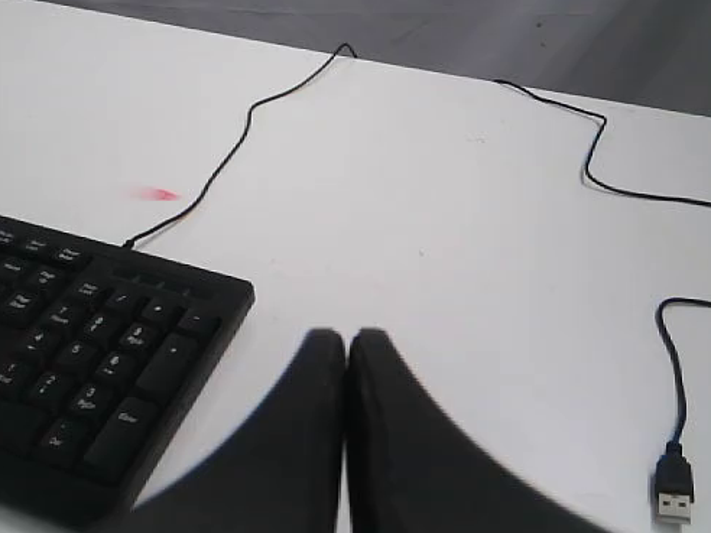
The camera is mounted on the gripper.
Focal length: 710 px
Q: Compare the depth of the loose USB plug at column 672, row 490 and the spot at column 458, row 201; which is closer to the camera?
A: loose USB plug at column 672, row 490
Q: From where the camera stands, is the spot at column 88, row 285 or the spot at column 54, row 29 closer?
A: spot at column 88, row 285
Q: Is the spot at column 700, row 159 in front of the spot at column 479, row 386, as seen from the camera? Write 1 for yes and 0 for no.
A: 0
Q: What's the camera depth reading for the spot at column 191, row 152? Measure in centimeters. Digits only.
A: 51.5
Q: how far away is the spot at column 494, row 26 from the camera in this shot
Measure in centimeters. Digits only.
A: 118.2
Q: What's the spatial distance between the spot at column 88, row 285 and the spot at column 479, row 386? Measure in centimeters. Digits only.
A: 20.2
